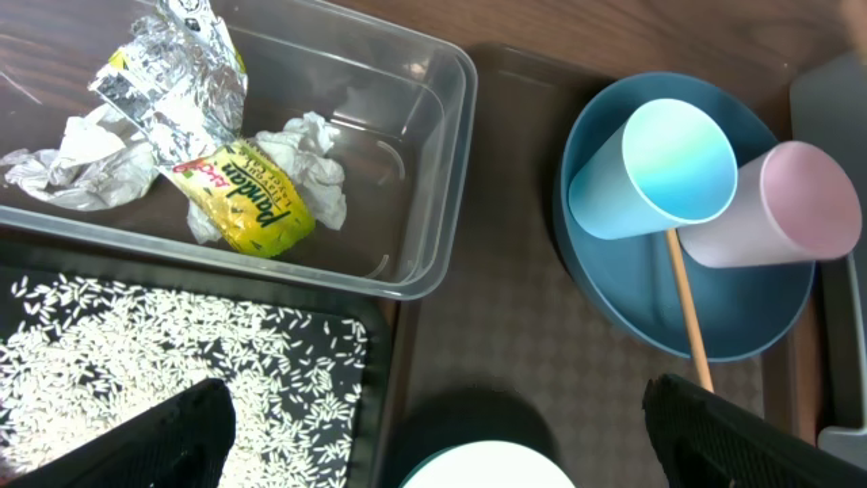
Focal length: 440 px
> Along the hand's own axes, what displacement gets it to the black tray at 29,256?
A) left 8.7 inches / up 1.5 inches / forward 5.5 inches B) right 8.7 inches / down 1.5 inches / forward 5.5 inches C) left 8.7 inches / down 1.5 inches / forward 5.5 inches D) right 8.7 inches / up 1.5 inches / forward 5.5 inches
C
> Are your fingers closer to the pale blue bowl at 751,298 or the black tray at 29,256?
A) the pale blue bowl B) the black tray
B
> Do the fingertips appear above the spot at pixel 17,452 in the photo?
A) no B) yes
B
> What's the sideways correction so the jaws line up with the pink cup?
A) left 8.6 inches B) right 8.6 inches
B
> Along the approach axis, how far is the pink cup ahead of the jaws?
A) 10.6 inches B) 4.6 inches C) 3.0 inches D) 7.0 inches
D
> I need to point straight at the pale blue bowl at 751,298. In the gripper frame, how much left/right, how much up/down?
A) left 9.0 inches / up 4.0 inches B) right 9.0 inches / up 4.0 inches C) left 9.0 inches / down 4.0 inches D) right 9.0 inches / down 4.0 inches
D
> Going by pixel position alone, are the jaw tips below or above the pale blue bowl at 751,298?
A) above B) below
B
